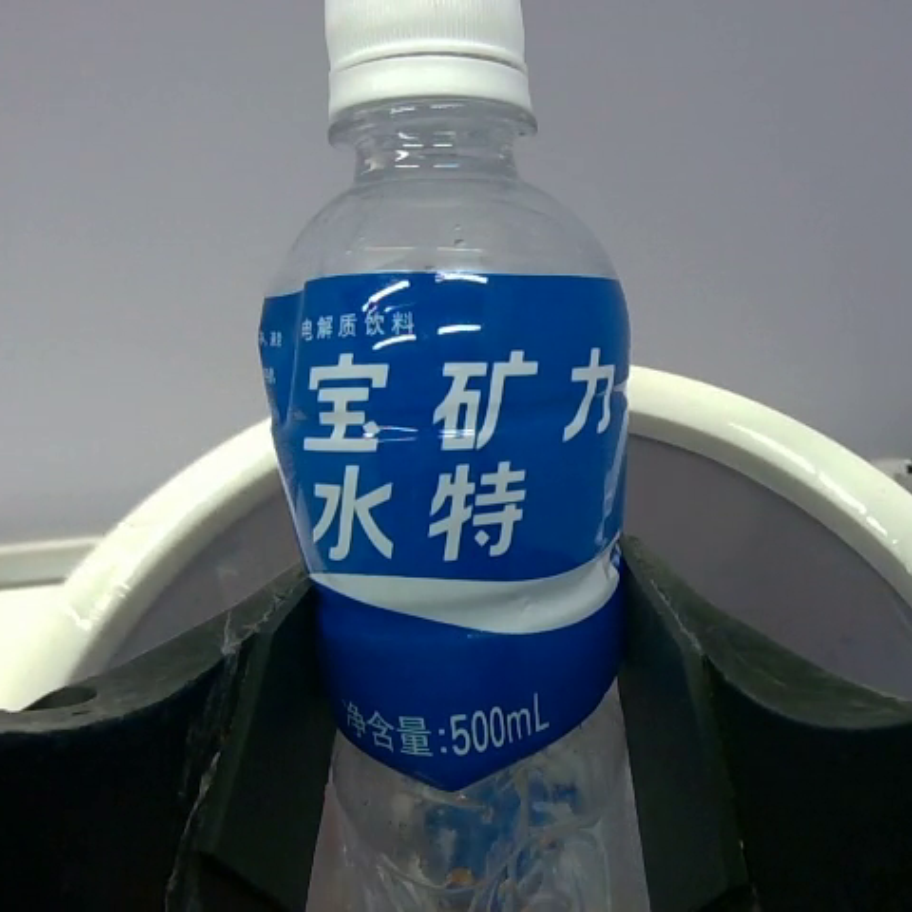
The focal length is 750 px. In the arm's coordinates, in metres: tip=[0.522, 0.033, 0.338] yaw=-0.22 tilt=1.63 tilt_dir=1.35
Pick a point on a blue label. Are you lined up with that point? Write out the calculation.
Blue label: pixel (443, 493)
Where the gripper would land if lowered straight down: (482, 559)
Gap right in the image ~ 0.000 m
Gap up in the image ~ -0.029 m (measured in the arm's xy plane; from this camera angle, the point appears above the landing spot)
Image right, in the arm's axes = (cos(yaw), sin(yaw)) = (cos(-0.22), sin(-0.22)) = (0.976, -0.218)
Image up, in the arm's axes = (-sin(yaw), cos(yaw)) = (0.218, 0.976)
Move = gap right * image right + gap up * image up = 0.000 * (0.976, -0.218) + (-0.029) * (0.218, 0.976) = (-0.006, -0.028) m
Target = tip + move = (0.522, 0.033) + (-0.006, -0.028) = (0.516, 0.005) m
Length of the move = sqrt((-0.006)**2 + (-0.028)**2) = 0.029 m
Lined up (within 0.02 m)? 0.029 >= 0.02, so no
